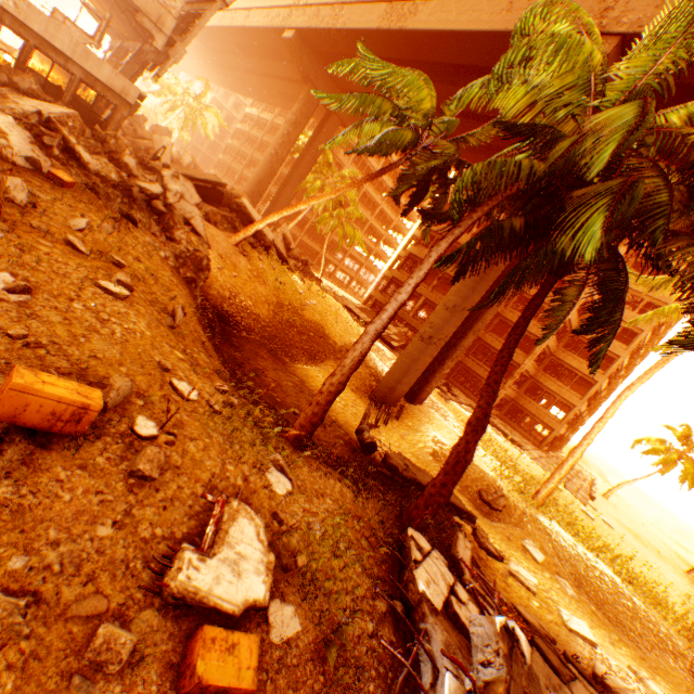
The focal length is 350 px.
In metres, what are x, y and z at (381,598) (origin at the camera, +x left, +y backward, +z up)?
(-0.44, -4.51, -3.26)

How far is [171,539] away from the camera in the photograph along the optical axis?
10.9 ft

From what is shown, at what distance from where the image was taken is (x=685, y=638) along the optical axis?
13555mm

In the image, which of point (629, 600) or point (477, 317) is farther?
point (477, 317)

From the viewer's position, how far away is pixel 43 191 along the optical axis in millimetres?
7371

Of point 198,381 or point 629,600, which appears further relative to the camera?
point 629,600

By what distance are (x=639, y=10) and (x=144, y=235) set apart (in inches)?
735

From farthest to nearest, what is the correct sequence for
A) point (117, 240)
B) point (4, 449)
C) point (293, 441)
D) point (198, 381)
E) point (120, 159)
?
point (120, 159), point (117, 240), point (293, 441), point (198, 381), point (4, 449)

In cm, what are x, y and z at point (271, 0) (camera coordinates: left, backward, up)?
(646, -2975, 2970)

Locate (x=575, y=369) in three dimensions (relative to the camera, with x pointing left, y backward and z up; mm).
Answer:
(-22510, -34219, -2192)

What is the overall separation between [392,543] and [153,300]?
21.5ft

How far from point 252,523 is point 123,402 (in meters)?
2.11

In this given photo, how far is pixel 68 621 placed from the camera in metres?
2.43

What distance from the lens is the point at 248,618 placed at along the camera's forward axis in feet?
10.6

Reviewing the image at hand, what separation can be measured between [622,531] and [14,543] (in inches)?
1324

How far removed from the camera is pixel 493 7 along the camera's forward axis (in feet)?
52.7

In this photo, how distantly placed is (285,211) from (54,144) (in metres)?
8.73

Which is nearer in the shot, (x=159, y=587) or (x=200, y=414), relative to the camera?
(x=159, y=587)

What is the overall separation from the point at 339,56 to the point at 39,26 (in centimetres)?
2307

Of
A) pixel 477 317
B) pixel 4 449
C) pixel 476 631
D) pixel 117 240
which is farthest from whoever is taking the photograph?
pixel 477 317

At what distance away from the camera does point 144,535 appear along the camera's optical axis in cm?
320

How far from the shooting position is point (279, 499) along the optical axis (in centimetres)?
465

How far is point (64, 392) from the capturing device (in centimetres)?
325
